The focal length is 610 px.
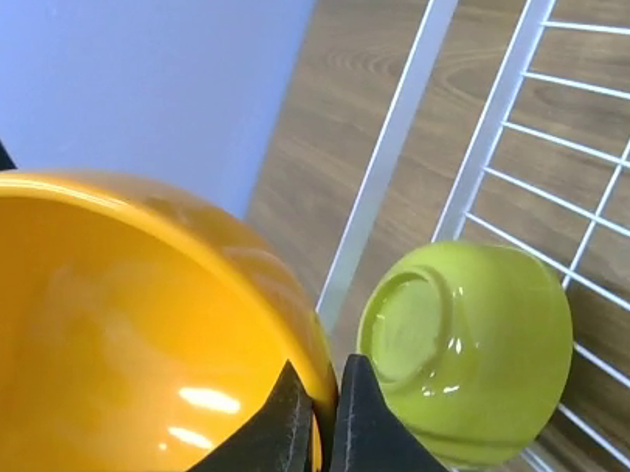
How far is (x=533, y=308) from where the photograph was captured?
0.249m

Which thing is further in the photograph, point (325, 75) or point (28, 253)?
point (325, 75)

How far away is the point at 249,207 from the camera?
30.37 inches

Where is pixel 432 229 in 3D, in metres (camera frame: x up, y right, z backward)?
(0.005, 0.084, -0.433)

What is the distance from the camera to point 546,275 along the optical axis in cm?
26.7

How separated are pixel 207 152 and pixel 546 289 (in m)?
0.585

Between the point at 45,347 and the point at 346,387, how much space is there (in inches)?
3.75

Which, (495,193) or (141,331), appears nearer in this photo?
(141,331)

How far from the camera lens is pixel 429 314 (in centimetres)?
26.1

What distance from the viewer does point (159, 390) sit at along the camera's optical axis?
0.172m

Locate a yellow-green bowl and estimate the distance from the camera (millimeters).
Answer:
(470, 348), 242 millimeters

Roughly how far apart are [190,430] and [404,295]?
0.139 metres

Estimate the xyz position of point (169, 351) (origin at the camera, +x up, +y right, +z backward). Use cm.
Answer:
(-3.2, -4.0, -17.1)

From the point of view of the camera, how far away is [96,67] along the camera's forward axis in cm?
70.7

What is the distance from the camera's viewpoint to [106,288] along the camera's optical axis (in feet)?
0.545

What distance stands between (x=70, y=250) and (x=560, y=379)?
196 millimetres

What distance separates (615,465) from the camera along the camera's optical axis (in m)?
0.267
